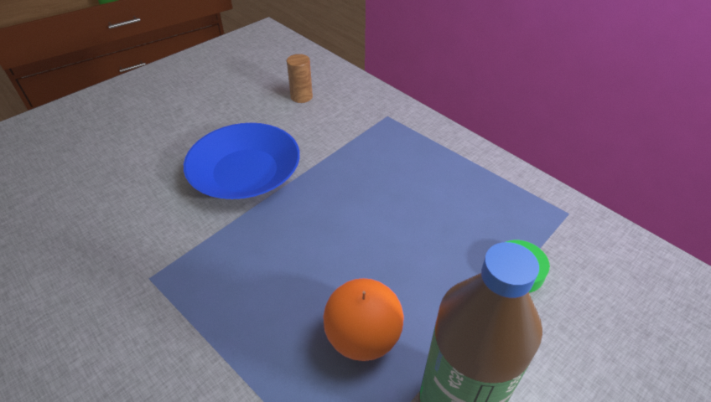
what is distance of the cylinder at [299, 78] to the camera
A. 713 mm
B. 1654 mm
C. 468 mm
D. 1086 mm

A

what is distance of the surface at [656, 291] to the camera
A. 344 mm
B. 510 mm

B

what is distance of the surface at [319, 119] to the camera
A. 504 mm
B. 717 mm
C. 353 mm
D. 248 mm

B

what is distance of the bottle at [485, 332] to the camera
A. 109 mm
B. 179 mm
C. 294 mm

C

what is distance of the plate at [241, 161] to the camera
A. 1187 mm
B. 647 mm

B

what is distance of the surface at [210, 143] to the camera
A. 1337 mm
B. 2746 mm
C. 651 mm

C

